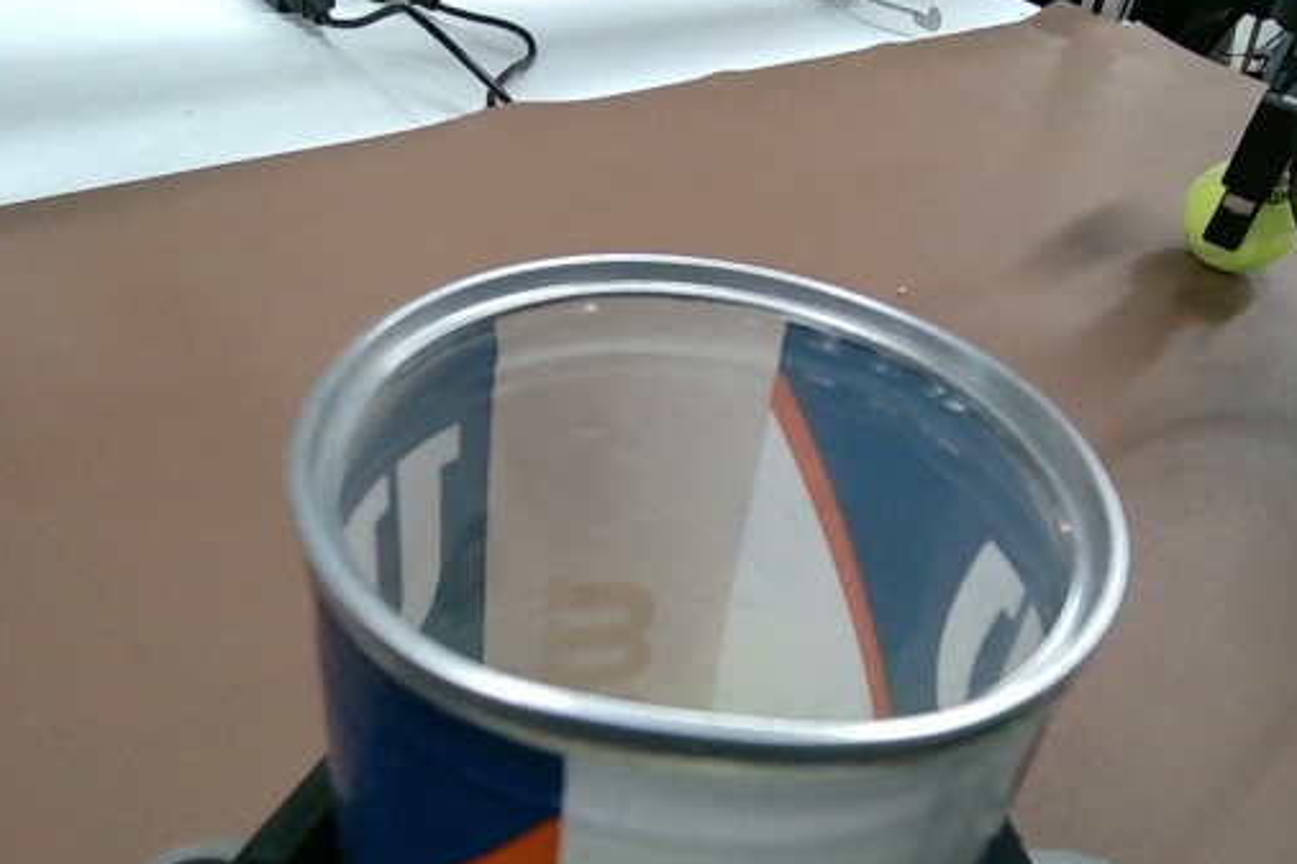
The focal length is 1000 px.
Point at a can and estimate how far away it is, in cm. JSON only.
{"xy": [721, 578], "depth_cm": 15.9}
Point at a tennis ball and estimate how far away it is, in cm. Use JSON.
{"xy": [1267, 239], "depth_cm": 57.8}
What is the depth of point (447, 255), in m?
0.490
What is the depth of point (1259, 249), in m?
0.582
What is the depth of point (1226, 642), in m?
0.369
